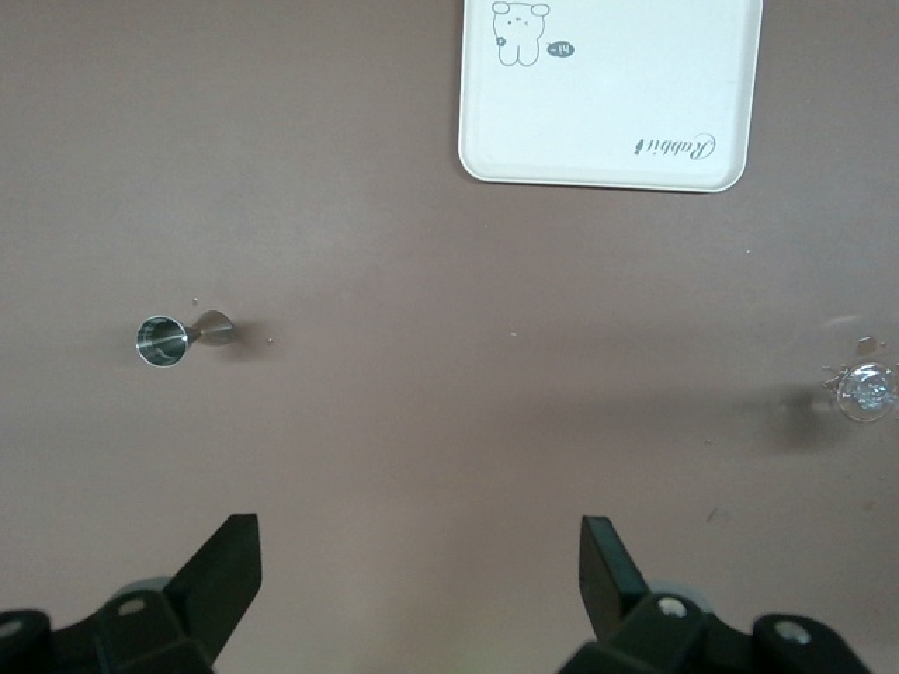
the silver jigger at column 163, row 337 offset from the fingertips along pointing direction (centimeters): 34.7
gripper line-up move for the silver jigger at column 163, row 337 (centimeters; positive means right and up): -26.2, 3.7
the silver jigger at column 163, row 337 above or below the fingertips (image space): above
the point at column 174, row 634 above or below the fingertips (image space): below
